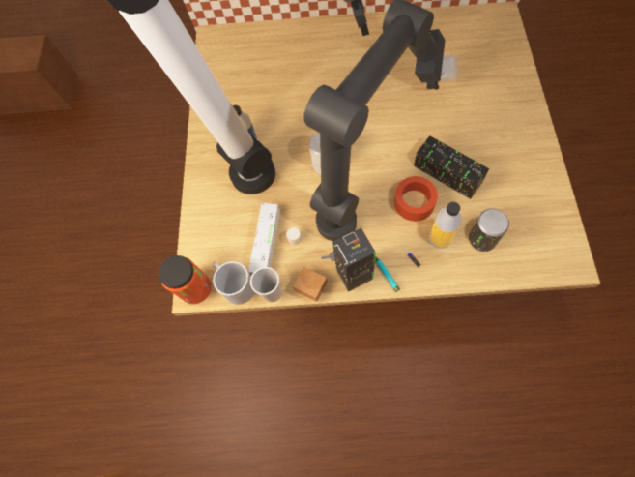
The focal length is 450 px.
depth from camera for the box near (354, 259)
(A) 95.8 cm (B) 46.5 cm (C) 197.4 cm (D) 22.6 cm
A
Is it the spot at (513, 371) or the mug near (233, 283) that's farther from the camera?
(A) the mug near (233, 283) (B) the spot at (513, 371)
B
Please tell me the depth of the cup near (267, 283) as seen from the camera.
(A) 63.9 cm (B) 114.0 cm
B
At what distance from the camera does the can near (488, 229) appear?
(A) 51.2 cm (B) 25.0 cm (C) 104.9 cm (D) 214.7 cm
C
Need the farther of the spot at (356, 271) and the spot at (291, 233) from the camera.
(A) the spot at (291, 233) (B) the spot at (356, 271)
A
